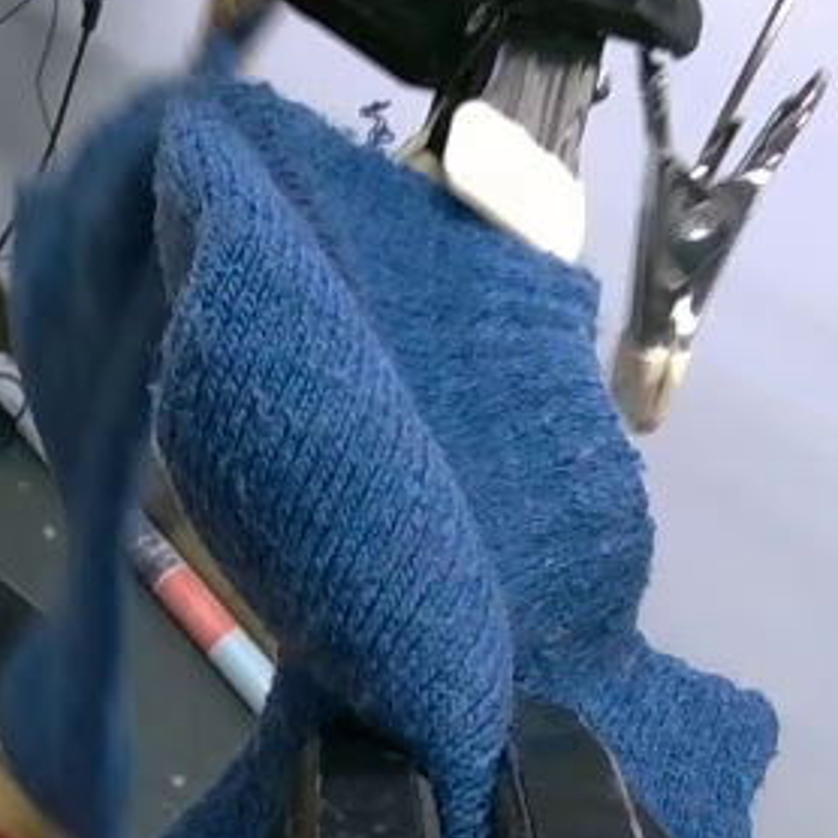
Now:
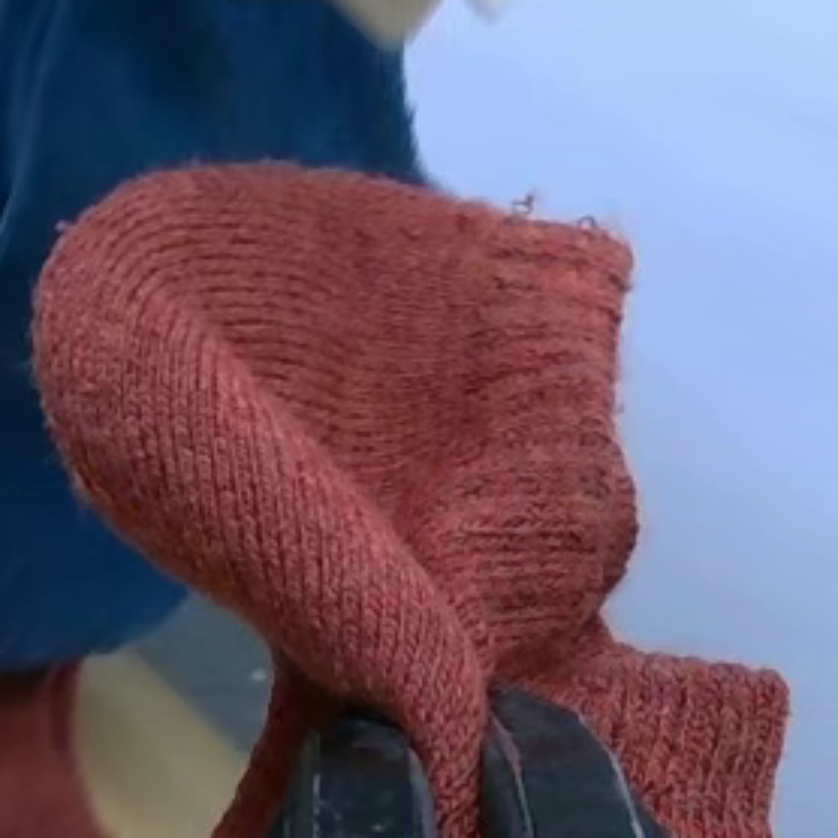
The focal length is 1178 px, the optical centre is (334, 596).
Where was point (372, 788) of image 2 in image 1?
on the gripper
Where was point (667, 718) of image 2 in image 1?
on the gripper
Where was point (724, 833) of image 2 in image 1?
on the gripper
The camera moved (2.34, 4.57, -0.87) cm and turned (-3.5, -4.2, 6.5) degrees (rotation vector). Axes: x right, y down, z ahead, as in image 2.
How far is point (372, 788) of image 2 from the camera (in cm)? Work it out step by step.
Match in image 1: it moves with the camera, so can't triangulate
Estimated depth ≈ 7.8 cm
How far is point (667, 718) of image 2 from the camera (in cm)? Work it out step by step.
Match in image 1: it moves with the camera, so can't triangulate
Estimated depth ≈ 11.1 cm
